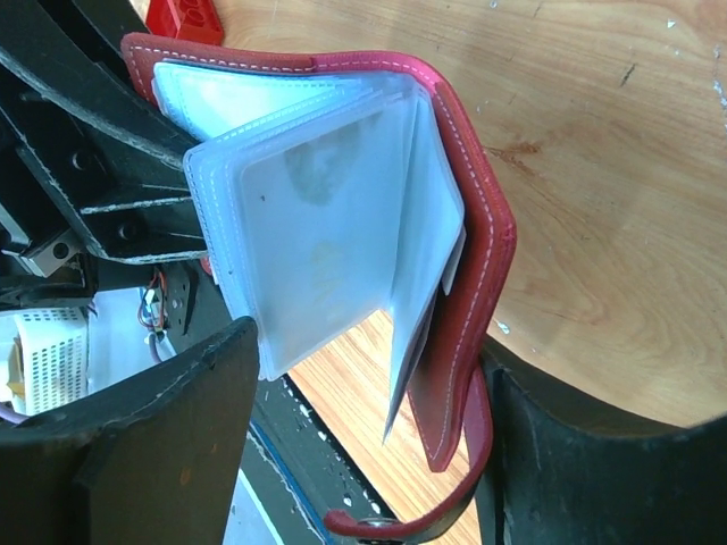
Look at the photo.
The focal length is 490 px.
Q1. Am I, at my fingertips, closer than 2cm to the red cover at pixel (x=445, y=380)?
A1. No.

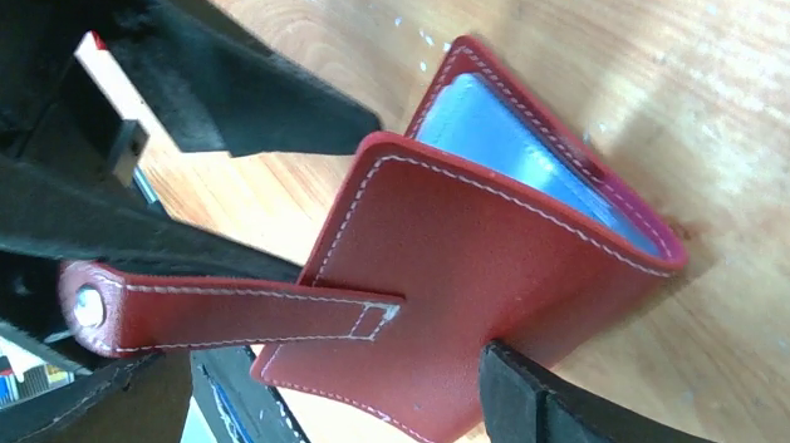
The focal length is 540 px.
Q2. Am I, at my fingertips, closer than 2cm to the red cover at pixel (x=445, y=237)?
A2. No.

